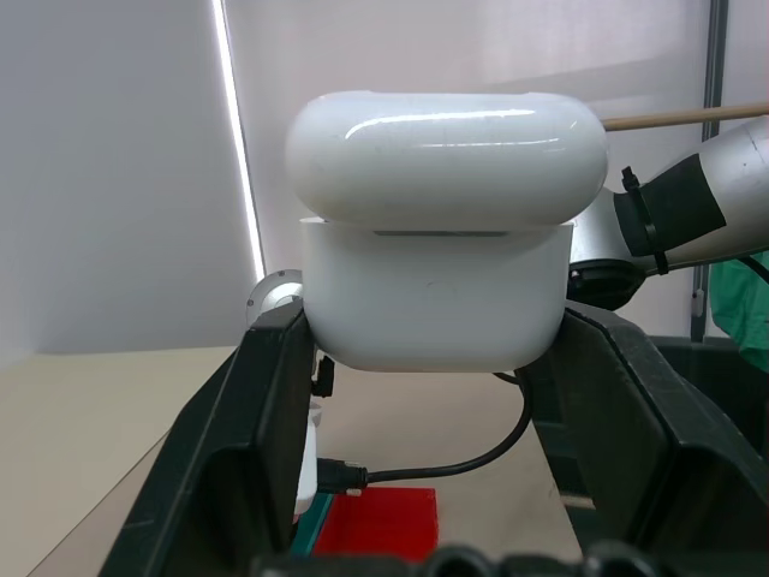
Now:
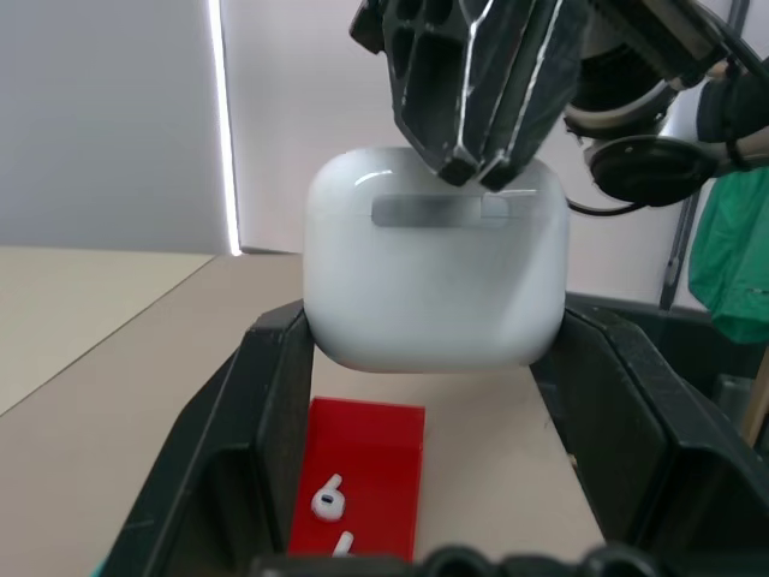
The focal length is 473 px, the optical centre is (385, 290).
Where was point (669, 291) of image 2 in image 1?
[699, 323]
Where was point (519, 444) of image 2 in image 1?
[527, 513]
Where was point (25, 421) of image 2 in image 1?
[88, 520]
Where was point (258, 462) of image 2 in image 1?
on the gripper
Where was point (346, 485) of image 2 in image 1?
hidden
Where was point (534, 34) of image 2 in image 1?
moved
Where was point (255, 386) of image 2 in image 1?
on the gripper
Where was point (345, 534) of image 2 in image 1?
out of view
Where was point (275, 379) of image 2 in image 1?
on the gripper
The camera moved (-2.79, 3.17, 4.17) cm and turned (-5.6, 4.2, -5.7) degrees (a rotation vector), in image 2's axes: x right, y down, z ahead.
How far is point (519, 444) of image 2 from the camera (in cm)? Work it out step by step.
Same point in image 1: (527, 513)
Lens distortion: small
With the camera's turn undone = (527, 513) rotated by (5.6, -4.2, 5.7) degrees = (466, 466)
Parallax in x = 466 - 519 = -53 px
Pixels from centre = 466 - 385 = 81 px
Depth = (focal length * move right - pixels from centre * move ahead) / parallax = (473 * (-2.79) - 81 * 4.17) / (-53) = (-1319.67 - 337.77) / (-53) = -1657.44 / (-53) = 31.3 cm
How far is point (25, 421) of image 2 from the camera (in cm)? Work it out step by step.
Same point in image 1: (88, 520)
Lens distortion: too large to triangulate
Estimated depth ≈ 33.8 cm
